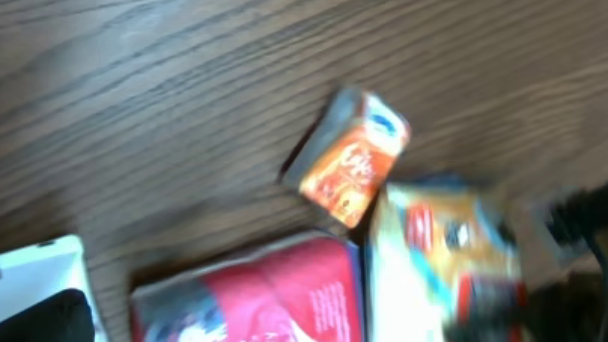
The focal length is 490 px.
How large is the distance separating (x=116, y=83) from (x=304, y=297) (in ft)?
0.48

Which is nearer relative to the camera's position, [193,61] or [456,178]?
[193,61]

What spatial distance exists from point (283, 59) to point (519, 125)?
212 millimetres

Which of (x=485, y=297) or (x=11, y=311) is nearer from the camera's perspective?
(x=11, y=311)

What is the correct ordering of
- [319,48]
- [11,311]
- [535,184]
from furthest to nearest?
[535,184]
[319,48]
[11,311]

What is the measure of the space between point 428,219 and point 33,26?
24.7cm

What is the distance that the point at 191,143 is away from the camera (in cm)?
27.8

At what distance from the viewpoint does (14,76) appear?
23.8cm

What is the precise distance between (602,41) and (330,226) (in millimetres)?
306

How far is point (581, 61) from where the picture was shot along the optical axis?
404 mm

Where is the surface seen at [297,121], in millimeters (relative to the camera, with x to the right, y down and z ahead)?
(-4, -31, 302)

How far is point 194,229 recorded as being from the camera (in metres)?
0.29

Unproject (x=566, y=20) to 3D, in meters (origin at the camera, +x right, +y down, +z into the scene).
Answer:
(0.221, -0.126, 0.389)

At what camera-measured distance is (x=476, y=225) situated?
33.5cm

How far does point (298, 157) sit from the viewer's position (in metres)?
0.30

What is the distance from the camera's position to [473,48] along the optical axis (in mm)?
351

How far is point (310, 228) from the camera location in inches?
12.61

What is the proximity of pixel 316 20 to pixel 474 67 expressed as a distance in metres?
0.14

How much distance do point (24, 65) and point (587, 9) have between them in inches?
16.51

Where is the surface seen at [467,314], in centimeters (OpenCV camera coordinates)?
(10.8, 9.4, 32.0)

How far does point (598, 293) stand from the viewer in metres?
0.27

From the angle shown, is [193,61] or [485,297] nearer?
[193,61]

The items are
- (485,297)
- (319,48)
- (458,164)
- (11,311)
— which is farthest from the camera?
(458,164)
